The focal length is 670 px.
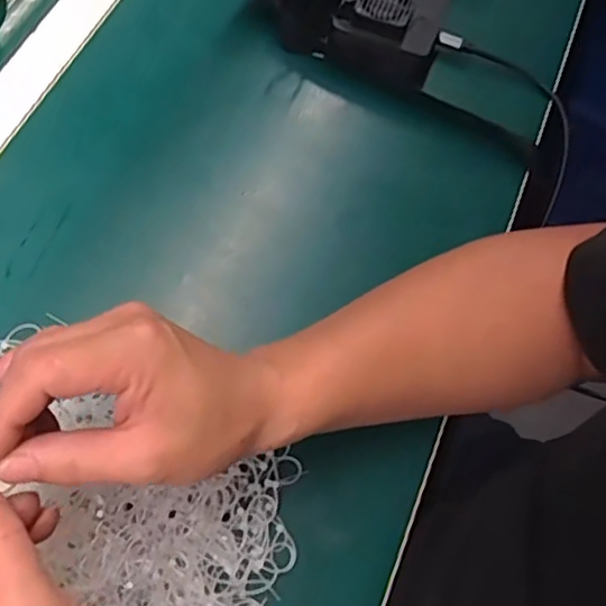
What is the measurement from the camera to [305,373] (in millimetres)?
330

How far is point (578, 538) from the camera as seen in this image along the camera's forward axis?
12.18 inches

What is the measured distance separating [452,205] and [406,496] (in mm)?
191

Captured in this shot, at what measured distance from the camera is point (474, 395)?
1.230 feet

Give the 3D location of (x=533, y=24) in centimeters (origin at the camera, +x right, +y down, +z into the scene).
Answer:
(22.8, -27.9, 67.3)

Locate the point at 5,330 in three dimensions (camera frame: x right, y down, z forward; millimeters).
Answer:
(-183, 17, 394)

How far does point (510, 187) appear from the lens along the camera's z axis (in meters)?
0.470

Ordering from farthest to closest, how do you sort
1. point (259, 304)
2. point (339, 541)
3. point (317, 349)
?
point (259, 304)
point (339, 541)
point (317, 349)

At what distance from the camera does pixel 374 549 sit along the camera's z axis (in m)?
0.392

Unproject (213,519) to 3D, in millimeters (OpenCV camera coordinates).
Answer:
(-49, 116, 365)

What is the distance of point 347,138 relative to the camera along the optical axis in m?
0.482

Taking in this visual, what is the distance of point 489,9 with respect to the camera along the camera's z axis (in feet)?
2.055

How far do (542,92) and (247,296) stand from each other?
27.5 cm

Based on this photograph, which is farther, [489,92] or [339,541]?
[489,92]

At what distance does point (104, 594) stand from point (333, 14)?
40.3 centimetres

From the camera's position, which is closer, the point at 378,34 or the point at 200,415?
the point at 200,415

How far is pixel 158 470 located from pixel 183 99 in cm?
28.9

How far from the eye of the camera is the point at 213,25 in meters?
0.477

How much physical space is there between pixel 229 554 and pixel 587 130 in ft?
2.992

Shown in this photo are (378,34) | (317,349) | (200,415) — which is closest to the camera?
(200,415)

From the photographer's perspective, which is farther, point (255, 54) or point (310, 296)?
point (255, 54)

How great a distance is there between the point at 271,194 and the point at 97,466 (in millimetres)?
241

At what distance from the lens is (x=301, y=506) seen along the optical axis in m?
0.388
